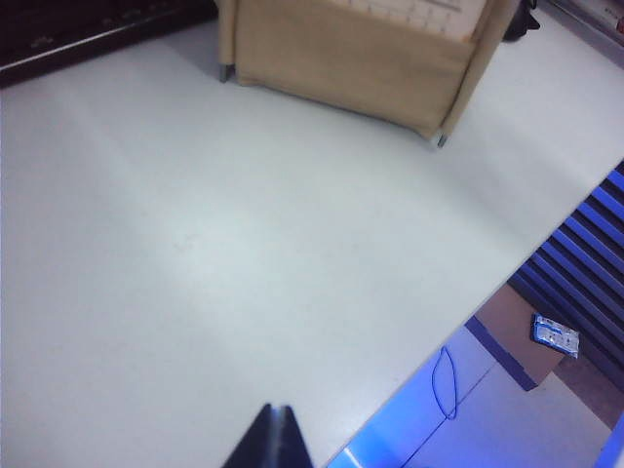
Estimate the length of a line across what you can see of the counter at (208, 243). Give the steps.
Physical size ≈ 36.6 cm
Edge pixels: (6, 247), (546, 237)
Apparent size = √((546 - 6)² + (247 - 237)²) = 540 px
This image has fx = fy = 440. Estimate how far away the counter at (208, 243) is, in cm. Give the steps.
Distance from the camera = focal length · physical size / apparent size = 440 · 36.6 / 540 = 29.8 cm
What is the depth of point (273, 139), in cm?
34.1
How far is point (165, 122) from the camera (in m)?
0.327
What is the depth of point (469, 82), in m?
0.323
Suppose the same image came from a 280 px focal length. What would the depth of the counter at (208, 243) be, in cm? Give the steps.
Distance from the camera = focal length · physical size / apparent size = 280 · 36.6 / 540 = 19.0 cm
